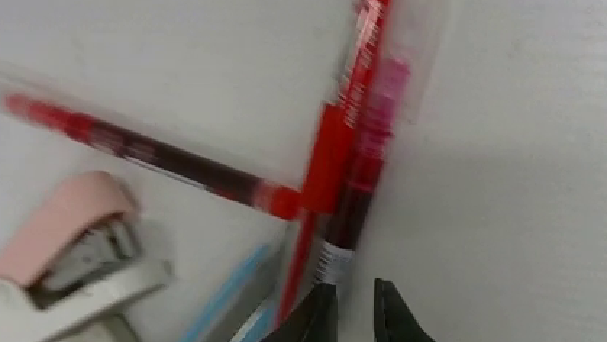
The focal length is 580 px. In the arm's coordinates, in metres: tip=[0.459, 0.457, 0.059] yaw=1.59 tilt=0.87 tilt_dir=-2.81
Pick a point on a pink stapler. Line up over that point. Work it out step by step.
Pink stapler: pixel (71, 265)
Where the gripper would land: (378, 283)
Gap right in the picture ≈ -0.093 m
Gap up in the picture ≈ 0.005 m
Picture right, in the arm's axes = (cos(yaw), sin(yaw)) = (cos(1.59), sin(1.59)) = (-0.019, 1.000)
Picture up, in the arm's axes = (-sin(yaw), cos(yaw)) = (-1.000, -0.019)
Move = gap right × picture right + gap up × picture up = -0.093 × (-0.019, 1.000) + 0.005 × (-1.000, -0.019) = (-0.003, -0.093) m
Goal = tip + move = (0.459, 0.457) + (-0.003, -0.093) = (0.456, 0.364) m
Distance to move = √((-0.003)² + (-0.093)²) = 0.093 m
Lined up before the move (within 0.02 m)? 0.093 ≥ 0.02, so no
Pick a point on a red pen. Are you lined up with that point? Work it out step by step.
Red pen: pixel (335, 136)
Where the gripper would land: (378, 283)
Gap right in the picture ≈ -0.008 m
Gap up in the picture ≈ 0.042 m
Picture right, in the arm's axes = (cos(yaw), sin(yaw)) = (cos(1.59), sin(1.59)) = (-0.019, 1.000)
Picture up, in the arm's axes = (-sin(yaw), cos(yaw)) = (-1.000, -0.019)
Move = gap right × picture right + gap up × picture up = -0.008 × (-0.019, 1.000) + 0.042 × (-1.000, -0.019) = (-0.042, -0.009) m
Goal = tip + move = (0.459, 0.457) + (-0.042, -0.009) = (0.417, 0.448) m
Distance to move = √((-0.042)² + (-0.009)²) = 0.043 m
Lined up (within 0.02 m)? 0.043 ≥ 0.02, so no
